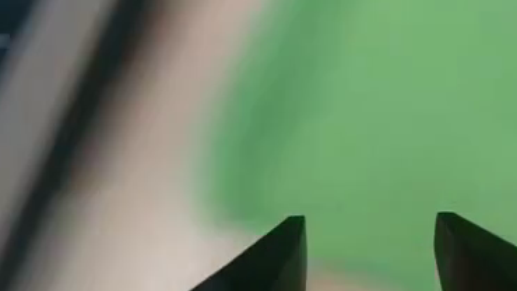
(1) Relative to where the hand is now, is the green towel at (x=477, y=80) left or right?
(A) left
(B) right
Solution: (B)
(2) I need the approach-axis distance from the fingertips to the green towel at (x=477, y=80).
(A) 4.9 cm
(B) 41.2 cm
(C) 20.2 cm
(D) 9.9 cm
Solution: (D)
